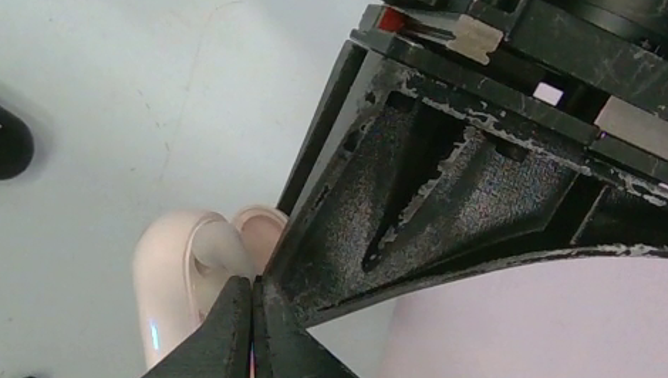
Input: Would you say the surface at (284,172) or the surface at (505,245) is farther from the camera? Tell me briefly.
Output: The surface at (284,172).
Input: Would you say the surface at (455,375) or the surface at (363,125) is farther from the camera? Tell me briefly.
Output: The surface at (455,375).
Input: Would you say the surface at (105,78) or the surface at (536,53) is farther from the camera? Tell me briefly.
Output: The surface at (105,78).
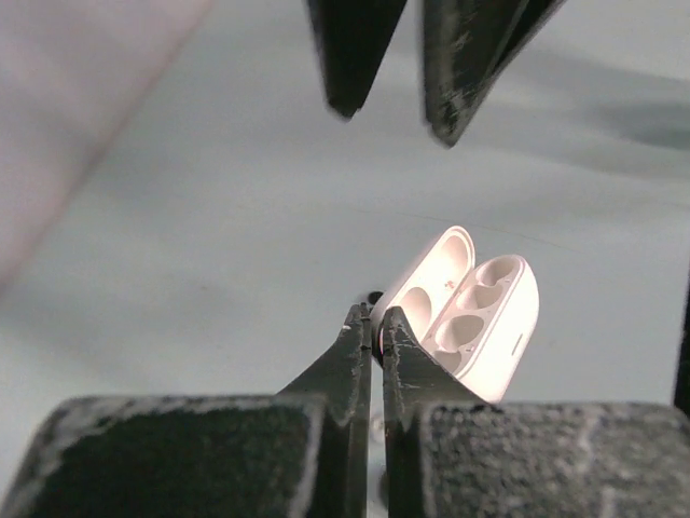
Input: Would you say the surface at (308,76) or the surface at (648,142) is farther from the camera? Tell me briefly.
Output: The surface at (308,76).
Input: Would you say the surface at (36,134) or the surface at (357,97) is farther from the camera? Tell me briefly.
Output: The surface at (36,134).
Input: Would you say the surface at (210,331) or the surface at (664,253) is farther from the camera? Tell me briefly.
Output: The surface at (210,331).
